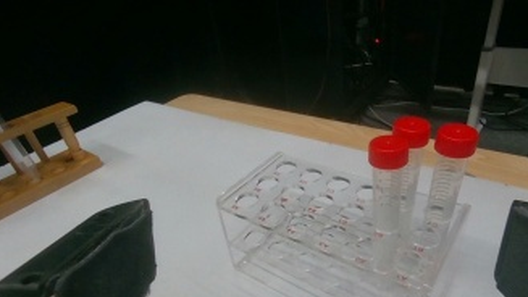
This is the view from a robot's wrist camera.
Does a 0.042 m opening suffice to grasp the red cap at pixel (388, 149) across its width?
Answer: yes
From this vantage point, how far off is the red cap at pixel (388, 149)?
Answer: around 0.180 m
